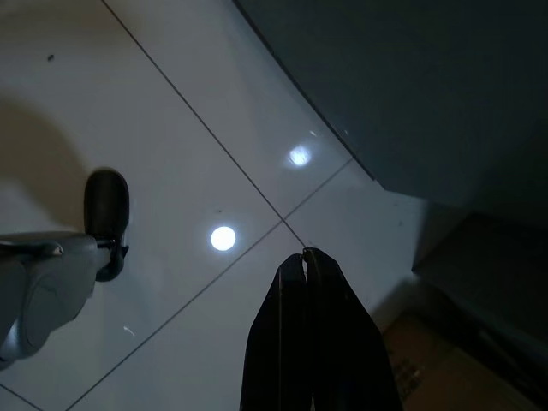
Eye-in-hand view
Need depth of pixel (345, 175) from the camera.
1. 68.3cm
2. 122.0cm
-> 1.
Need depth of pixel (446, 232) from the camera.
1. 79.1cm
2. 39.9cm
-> 1.
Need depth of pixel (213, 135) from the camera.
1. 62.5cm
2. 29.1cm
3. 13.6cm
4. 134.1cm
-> 1.
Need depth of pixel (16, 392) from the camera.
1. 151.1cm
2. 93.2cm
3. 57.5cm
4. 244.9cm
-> 3.
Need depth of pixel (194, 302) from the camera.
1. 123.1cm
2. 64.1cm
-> 2.
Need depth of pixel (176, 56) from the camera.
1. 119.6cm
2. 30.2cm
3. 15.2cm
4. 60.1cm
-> 4.
